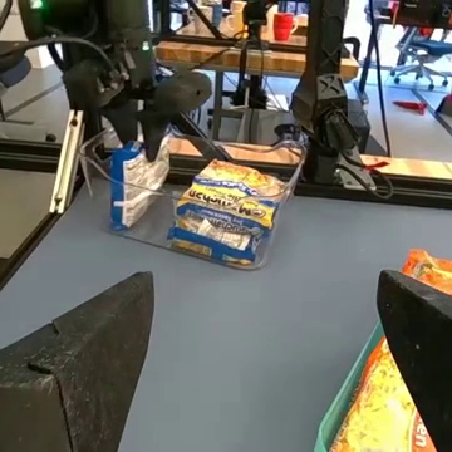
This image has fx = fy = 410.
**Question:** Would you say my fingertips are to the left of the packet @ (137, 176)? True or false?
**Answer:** false

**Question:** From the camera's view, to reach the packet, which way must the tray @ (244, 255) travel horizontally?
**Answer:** left

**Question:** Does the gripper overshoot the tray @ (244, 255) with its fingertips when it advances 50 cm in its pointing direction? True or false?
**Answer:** true

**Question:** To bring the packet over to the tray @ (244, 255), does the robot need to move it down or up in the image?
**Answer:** down

